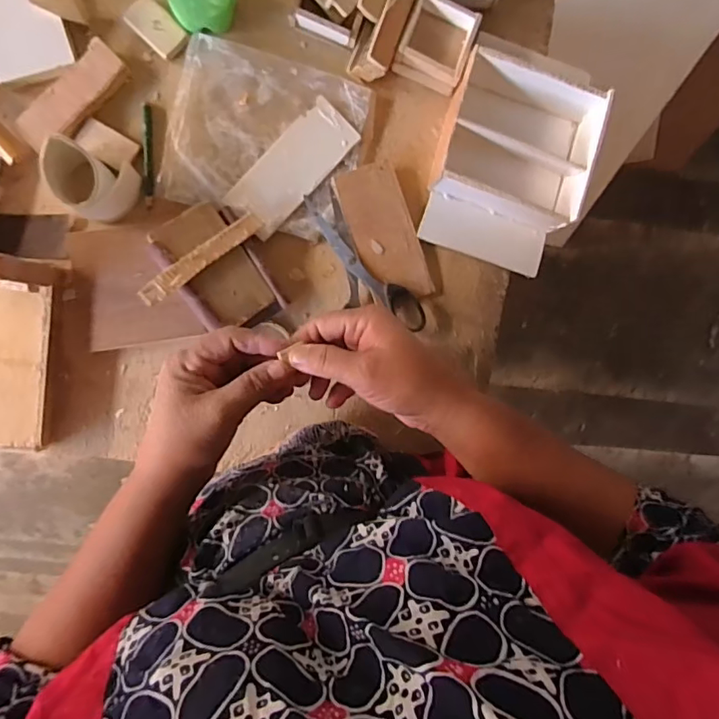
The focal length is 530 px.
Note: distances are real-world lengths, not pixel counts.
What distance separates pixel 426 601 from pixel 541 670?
55 mm

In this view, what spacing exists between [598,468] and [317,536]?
203 mm

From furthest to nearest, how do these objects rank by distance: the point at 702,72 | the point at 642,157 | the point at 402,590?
the point at 642,157 → the point at 702,72 → the point at 402,590

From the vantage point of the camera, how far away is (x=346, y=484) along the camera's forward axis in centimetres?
37.7

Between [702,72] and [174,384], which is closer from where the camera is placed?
[174,384]

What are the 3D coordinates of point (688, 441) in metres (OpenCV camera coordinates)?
(1.007, 0.252, 1.609)

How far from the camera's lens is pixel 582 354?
1.434 meters

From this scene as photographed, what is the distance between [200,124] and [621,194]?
1284 millimetres

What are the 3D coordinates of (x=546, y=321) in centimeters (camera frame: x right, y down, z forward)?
(50.2, -10.2, 140.9)

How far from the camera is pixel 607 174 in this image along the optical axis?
1.165 meters

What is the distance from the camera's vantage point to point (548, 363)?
1416 millimetres

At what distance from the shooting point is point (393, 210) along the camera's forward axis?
0.469 m

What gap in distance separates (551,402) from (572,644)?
1.224 m

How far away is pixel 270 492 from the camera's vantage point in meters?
0.368

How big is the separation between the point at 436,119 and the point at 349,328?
247 mm

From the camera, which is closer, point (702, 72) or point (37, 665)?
point (37, 665)

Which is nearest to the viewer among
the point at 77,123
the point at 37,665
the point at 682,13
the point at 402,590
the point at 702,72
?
the point at 402,590

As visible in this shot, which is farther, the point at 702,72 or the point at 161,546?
the point at 702,72

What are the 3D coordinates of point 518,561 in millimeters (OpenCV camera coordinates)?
(80, 101, 263)

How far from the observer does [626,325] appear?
4.751ft

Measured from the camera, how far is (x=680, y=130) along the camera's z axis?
1.348 meters

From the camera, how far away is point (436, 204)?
0.523 m

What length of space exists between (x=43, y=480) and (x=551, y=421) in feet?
4.264
